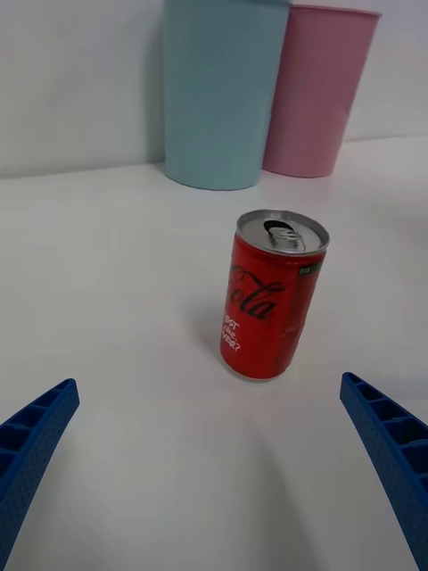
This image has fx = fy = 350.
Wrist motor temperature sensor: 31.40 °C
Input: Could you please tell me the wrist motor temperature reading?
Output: The wrist motor temperature reading is 31.40 °C.
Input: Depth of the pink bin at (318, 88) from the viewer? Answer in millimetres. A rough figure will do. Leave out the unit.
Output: 501
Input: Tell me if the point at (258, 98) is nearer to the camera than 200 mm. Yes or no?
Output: no
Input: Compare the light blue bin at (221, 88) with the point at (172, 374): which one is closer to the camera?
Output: point at (172, 374)
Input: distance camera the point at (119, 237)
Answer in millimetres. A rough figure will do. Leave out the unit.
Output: 382
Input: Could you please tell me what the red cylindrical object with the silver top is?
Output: A Coca-Cola can
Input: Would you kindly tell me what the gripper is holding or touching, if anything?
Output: The gripper does not appear to be holding or touching anything.
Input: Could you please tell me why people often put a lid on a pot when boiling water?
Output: A lid traps heat, which helps the water boil faster.
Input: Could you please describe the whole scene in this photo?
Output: An opened red Coca-Cola can stands upright on a white surface. Behind it are a light blue container and a pink container near a pale wall. Two blue gripper fingers are visible at the lower left and right edges.
